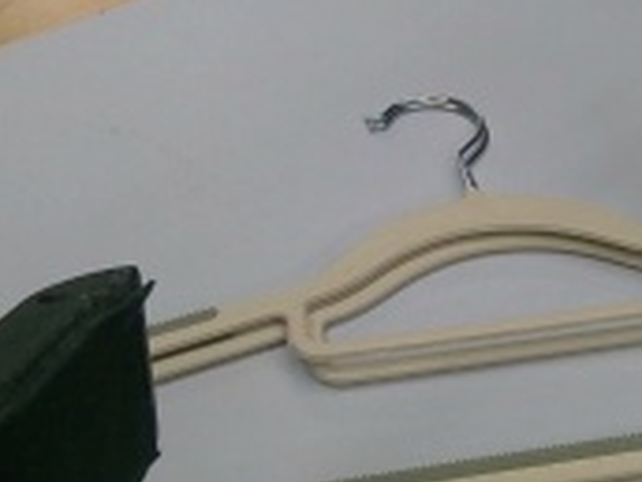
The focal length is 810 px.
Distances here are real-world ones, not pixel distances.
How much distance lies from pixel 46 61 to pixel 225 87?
0.299 feet

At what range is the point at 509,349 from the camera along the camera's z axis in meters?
0.272

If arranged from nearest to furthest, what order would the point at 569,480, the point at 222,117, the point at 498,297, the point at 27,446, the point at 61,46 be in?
1. the point at 27,446
2. the point at 569,480
3. the point at 498,297
4. the point at 222,117
5. the point at 61,46

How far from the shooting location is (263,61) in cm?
40.9

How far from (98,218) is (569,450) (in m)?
0.198

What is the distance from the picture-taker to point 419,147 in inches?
13.97

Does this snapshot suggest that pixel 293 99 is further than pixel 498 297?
Yes

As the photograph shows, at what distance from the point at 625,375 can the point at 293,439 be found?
11.2cm

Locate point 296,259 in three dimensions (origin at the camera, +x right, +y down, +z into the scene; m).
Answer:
(-0.008, 0.007, 0.309)

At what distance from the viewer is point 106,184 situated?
344 mm

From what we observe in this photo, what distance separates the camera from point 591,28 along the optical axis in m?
0.426

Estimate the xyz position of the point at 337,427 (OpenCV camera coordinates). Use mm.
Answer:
(6, 59, 255)

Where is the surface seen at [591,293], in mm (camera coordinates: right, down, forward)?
(100, 19, 290)

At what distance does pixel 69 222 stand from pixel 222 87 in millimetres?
104

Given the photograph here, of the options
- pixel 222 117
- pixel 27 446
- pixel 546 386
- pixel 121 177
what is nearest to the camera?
pixel 27 446

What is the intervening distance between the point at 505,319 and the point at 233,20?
239 millimetres

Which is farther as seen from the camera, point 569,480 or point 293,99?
point 293,99

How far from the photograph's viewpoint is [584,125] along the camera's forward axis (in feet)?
1.191

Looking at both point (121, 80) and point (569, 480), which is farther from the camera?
point (121, 80)

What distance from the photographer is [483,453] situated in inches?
9.64

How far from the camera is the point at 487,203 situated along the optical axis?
31.8 centimetres

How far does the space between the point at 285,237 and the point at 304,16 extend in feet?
0.550

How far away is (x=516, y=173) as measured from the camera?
340mm
